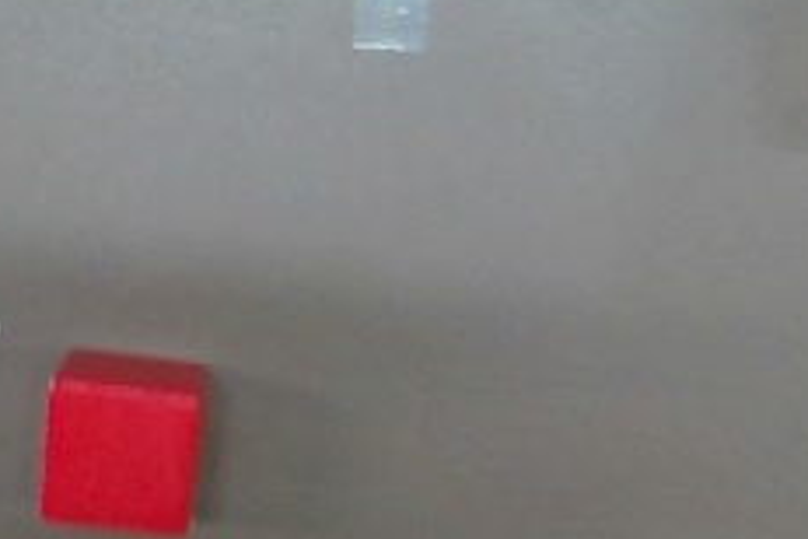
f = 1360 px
* **the red block @ (120, 470) measured width:** 4.9 cm
* **the red block @ (120, 470) depth from viewpoint:** 43.8 cm
